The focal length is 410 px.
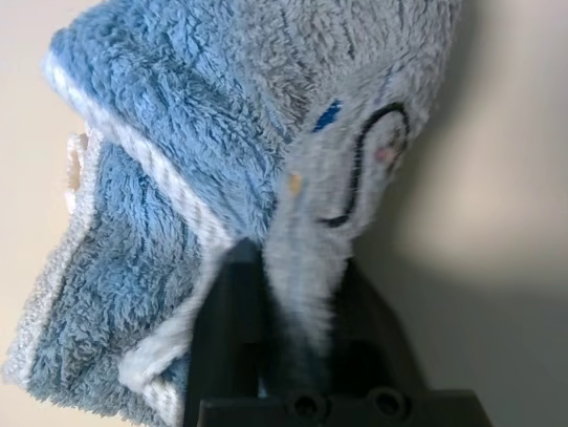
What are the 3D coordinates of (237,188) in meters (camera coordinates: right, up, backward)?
(-0.013, 0.007, -0.116)

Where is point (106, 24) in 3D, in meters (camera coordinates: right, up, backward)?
(-0.050, 0.053, -0.117)

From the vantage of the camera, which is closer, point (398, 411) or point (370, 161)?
point (398, 411)

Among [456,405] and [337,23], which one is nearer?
[456,405]

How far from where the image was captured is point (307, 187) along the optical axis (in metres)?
0.100

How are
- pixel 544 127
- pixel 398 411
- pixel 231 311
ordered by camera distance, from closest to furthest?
pixel 398 411
pixel 231 311
pixel 544 127

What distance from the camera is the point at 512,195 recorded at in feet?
0.441

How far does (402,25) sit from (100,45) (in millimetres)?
82

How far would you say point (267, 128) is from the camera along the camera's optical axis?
0.114 m

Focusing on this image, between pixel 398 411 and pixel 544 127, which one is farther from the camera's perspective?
pixel 544 127

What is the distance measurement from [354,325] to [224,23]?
0.087 m

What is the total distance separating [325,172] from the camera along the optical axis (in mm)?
99

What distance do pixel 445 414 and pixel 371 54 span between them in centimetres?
8.6

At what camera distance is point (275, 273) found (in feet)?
0.326

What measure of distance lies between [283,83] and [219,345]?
0.070m

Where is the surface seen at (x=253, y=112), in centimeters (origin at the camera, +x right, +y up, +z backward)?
(-0.9, 2.8, -11.4)

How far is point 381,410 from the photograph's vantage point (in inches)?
2.61

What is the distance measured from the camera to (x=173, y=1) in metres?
0.116

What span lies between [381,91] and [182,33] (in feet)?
0.190

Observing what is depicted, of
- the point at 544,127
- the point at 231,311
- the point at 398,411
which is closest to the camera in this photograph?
the point at 398,411

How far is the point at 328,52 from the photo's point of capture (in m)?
0.112

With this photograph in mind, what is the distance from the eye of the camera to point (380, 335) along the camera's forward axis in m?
0.085
